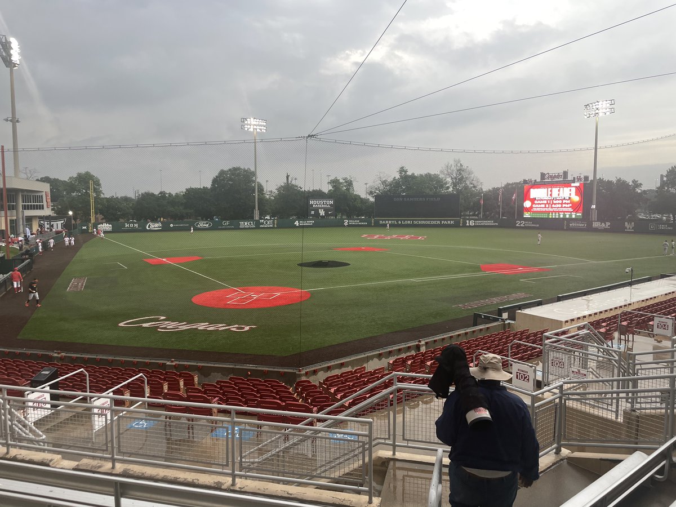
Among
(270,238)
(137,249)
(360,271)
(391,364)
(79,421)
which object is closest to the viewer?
(79,421)

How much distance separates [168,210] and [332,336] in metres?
25.2

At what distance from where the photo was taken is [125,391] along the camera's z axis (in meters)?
9.62

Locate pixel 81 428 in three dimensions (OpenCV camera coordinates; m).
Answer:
(-3.50, 2.39, 6.50)

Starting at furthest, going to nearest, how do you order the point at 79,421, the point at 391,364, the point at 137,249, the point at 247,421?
the point at 137,249 → the point at 391,364 → the point at 79,421 → the point at 247,421

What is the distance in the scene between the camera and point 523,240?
50688 millimetres

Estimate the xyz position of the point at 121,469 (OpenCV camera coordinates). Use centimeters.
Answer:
(-204, 203, 449)

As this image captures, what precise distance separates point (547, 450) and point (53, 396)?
343 inches

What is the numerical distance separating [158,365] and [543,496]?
1116 cm

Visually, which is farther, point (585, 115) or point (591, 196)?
point (591, 196)

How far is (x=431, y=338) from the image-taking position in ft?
50.8

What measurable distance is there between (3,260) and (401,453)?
98.3ft

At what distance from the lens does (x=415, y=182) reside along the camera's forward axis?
59.0 metres

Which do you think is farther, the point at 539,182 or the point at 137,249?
the point at 539,182

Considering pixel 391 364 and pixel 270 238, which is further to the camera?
pixel 270 238

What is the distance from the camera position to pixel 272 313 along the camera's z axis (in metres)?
20.2

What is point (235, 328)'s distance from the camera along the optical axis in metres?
17.8

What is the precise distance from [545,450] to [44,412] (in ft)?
22.8

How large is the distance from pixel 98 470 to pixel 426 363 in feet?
29.5

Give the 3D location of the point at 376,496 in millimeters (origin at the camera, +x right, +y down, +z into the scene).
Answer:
(345, 2202, 4332)

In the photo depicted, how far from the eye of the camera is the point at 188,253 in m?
40.0

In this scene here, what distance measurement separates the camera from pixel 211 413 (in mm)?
8734

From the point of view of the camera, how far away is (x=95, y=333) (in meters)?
16.9
